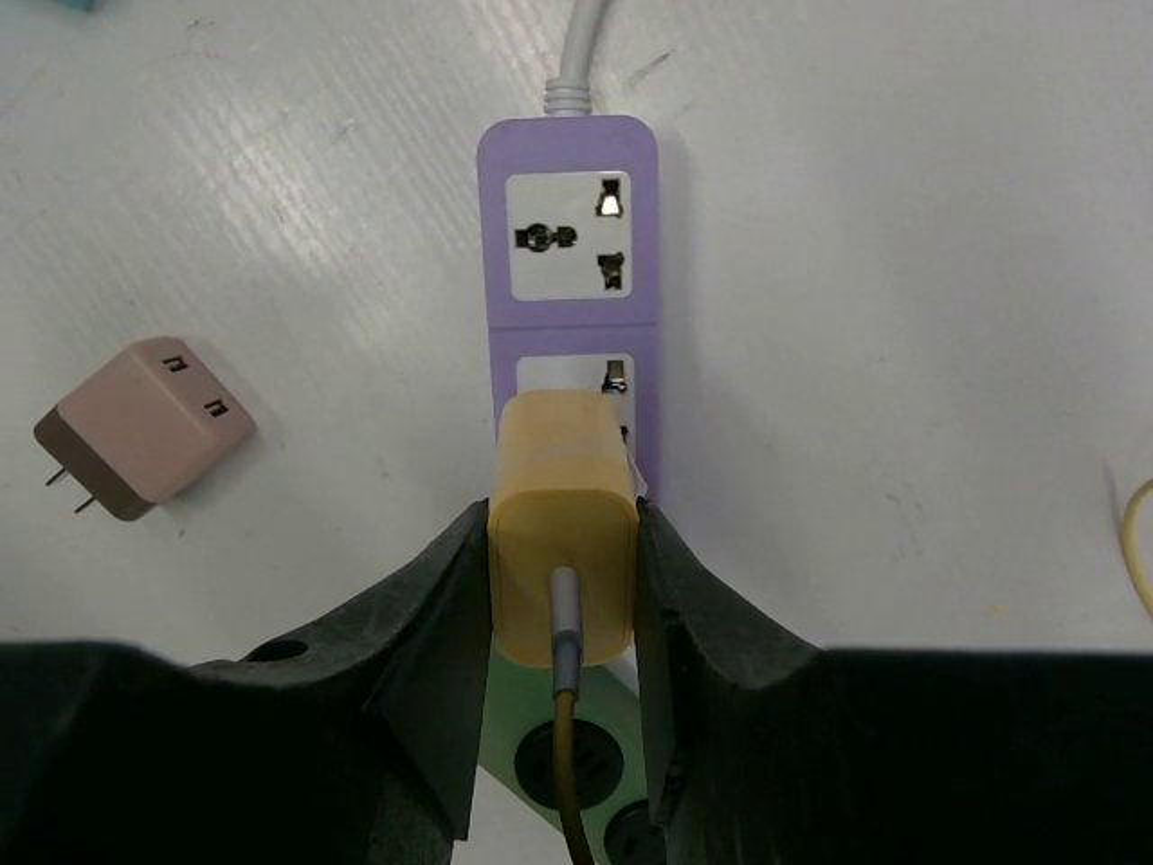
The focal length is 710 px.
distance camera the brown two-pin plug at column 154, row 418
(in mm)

about 208mm

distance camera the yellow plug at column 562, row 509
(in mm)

about 124mm

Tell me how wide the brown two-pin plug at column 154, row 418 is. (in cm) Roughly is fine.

about 5cm

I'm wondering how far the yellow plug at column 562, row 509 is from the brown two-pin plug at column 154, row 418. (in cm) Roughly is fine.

about 15cm

